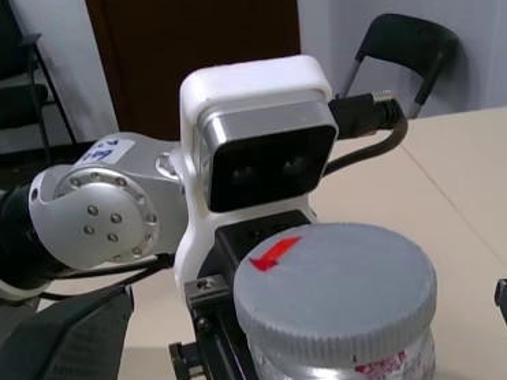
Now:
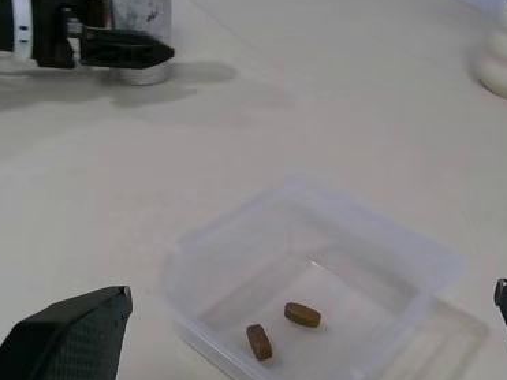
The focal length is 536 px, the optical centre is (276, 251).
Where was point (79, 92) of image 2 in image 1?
hidden
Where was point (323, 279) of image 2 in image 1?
out of view
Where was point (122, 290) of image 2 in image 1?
on the gripper
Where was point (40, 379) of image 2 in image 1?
on the gripper
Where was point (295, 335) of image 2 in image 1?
out of view
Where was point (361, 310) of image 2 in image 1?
out of view
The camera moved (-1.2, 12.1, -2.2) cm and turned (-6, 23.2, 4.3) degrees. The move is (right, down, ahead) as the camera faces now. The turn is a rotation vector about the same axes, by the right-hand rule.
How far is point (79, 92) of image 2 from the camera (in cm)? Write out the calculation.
Same point in image 1: hidden, so can't triangulate
Depth: about 44.1 cm
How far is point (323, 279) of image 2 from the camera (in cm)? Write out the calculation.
Same point in image 1: out of view, so can't triangulate
Depth: about 30.3 cm
